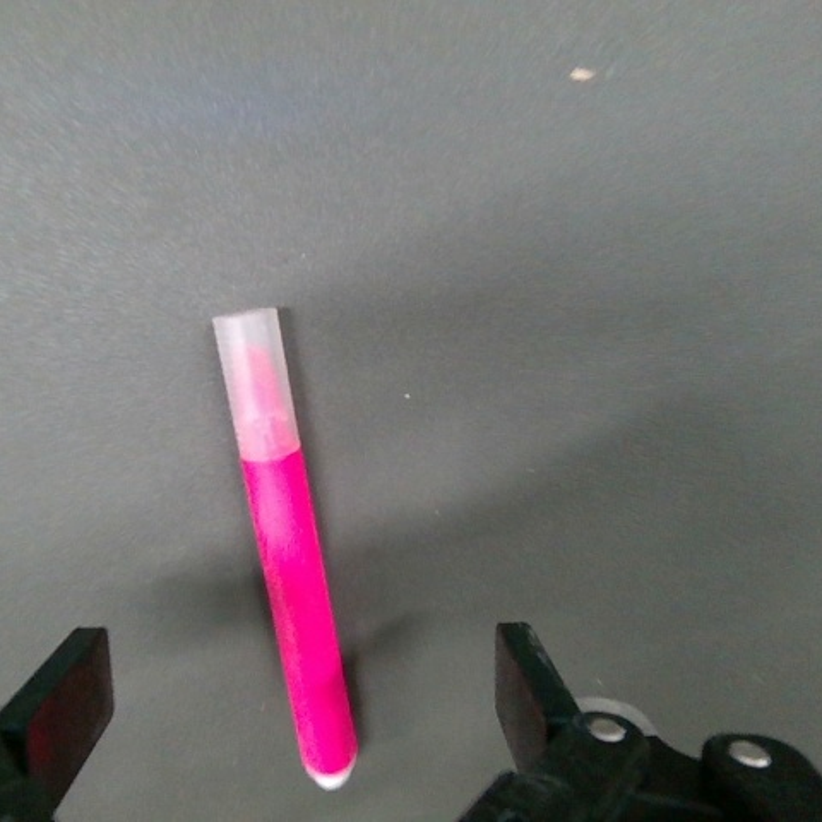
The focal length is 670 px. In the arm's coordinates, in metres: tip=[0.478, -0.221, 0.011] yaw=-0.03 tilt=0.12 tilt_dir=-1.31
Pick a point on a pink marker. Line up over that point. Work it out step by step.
Pink marker: pixel (281, 565)
Going straight down, the gripper lands at: (307, 645)
Error right in the picture ≈ -0.006 m
Error up in the picture ≈ 0.023 m
Picture right, in the arm's axes = (cos(yaw), sin(yaw)) = (cos(-0.03), sin(-0.03)) = (1.000, -0.030)
Picture up, in the arm's axes = (-sin(yaw), cos(yaw)) = (0.030, 1.000)
Move = error right × picture right + error up × picture up = -0.006 × (1.000, -0.030) + 0.023 × (0.030, 1.000) = (-0.005, 0.023) m
Goal = tip + move = (0.478, -0.221) + (-0.005, 0.023) = (0.473, -0.198) m
Distance to move = √((-0.005)² + 0.023²) = 0.024 m
Lined up before the move (within 0.02 m)? 0.024 ≥ 0.02, so no
